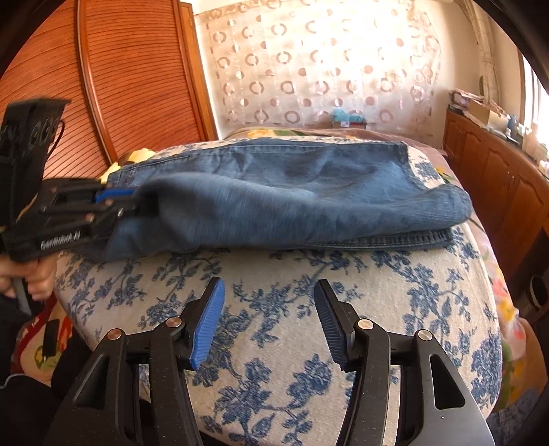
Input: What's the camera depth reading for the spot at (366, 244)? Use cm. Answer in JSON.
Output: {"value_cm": 16.6}
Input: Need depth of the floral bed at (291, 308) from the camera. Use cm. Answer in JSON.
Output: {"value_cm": 14.4}
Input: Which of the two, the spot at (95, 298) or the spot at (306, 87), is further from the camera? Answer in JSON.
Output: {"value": "spot at (306, 87)"}
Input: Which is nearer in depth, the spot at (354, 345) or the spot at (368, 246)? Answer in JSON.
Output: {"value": "spot at (354, 345)"}
